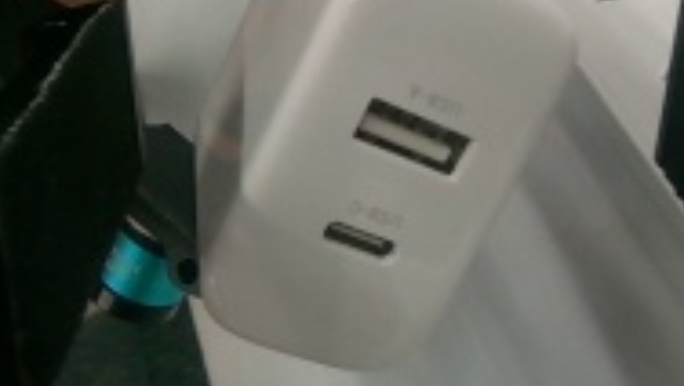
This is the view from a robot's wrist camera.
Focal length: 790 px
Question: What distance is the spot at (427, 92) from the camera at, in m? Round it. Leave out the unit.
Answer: 0.10

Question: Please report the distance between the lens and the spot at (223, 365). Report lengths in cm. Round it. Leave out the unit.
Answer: 23

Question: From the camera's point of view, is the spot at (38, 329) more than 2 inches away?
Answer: Yes.

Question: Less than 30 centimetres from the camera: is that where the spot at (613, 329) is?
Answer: Yes.

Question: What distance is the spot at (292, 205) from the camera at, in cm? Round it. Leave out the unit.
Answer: 11

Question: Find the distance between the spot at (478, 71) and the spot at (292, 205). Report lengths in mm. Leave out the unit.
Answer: 31

